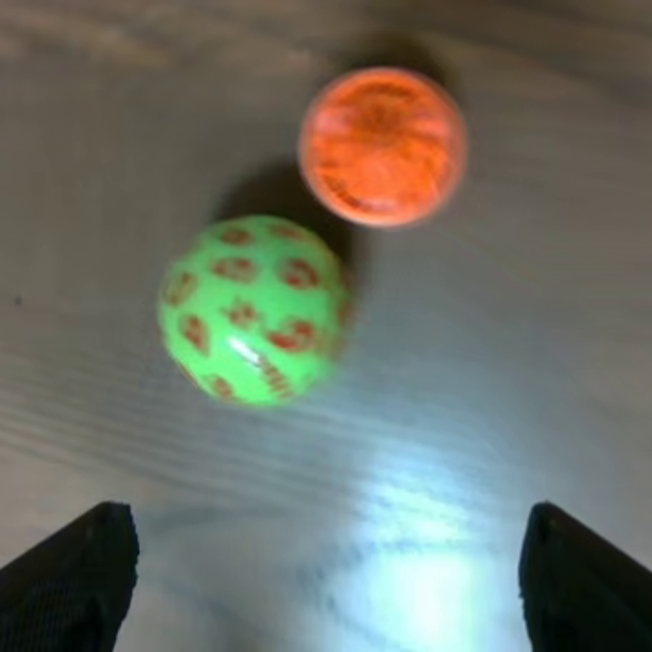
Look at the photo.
To drag the green ball at x=254, y=296 away from the orange ball at x=383, y=129, should I pull it leftward in the picture?
Answer:
yes
If this picture were rotated 180 degrees, would the green ball at x=254, y=296 end up to the left or right of the orange ball at x=383, y=129?
Answer:
right
If each object's y is its pixel distance from the top edge of the image, which is farther from zero, the orange ball at x=383, y=129 or the green ball at x=254, y=296?
Answer:
the green ball
